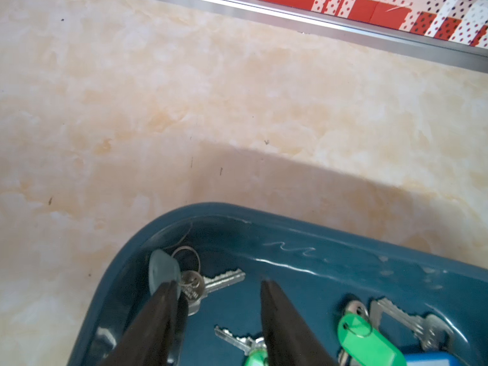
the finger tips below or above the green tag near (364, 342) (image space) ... Above.
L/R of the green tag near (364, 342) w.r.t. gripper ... Right.
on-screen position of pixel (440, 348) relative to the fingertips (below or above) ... Below.
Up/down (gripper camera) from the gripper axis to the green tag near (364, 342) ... Down.
